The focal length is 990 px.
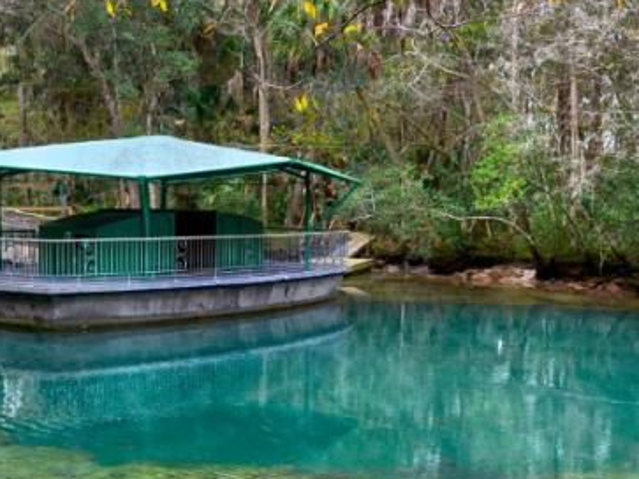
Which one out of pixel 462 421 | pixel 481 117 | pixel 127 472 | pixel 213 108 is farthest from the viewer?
pixel 213 108

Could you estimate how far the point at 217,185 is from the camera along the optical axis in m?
31.0

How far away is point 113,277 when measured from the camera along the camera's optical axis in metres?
17.3

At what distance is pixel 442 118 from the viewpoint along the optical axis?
29365 mm

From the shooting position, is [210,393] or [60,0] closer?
[210,393]

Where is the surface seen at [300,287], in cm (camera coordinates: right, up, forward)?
(-40, -101, 2064)

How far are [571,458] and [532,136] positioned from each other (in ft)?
45.6

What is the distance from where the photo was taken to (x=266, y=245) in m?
22.0

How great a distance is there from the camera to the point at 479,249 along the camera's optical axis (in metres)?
27.6

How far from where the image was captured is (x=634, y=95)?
23340 mm

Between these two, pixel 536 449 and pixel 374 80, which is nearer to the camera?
pixel 536 449

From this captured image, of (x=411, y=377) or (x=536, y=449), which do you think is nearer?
(x=536, y=449)

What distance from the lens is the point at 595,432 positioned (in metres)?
10.6

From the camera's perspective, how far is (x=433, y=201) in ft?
87.7

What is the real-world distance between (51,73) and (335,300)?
1542 cm

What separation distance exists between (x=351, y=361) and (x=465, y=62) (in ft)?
43.9

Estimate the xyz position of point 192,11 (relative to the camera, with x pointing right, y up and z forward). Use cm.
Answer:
(-382, 688, 3001)

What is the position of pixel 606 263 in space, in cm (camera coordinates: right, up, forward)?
(725, -60, 2492)

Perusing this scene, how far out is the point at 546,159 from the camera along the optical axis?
23.0 meters

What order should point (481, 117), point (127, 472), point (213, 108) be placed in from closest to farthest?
1. point (127, 472)
2. point (481, 117)
3. point (213, 108)

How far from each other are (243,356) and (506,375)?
405cm

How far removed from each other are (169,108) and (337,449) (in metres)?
25.3

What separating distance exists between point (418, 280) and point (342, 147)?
210 inches
